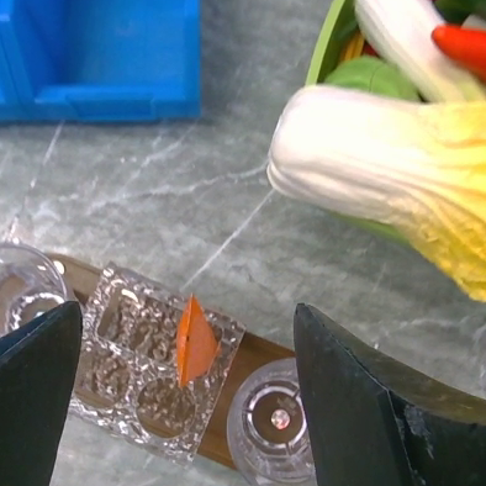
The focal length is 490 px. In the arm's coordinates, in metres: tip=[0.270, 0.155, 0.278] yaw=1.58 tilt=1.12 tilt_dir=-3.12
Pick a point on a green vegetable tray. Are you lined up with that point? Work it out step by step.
Green vegetable tray: pixel (338, 28)
Where the gripper would land, going straight down: (198, 341)
Offset right in the image ≈ 0.112 m
Offset up in the image ≈ 0.264 m
Image right, in the arm's axes = (cos(yaw), sin(yaw)) = (cos(1.58), sin(1.58)) = (-0.009, 1.000)
Image up, in the arm's axes = (-sin(yaw), cos(yaw)) = (-1.000, -0.009)
Move = offset right * image right + offset up * image up = 0.112 * (-0.009, 1.000) + 0.264 * (-1.000, -0.009) = (-0.265, 0.110) m
Target = tip + move = (0.270, 0.155) + (-0.265, 0.110) = (0.005, 0.265) m
Distance to move = sqrt((-0.265)^2 + 0.110^2) = 0.287 m
Lined up (within 0.02 m)? 0.287 >= 0.02, so no
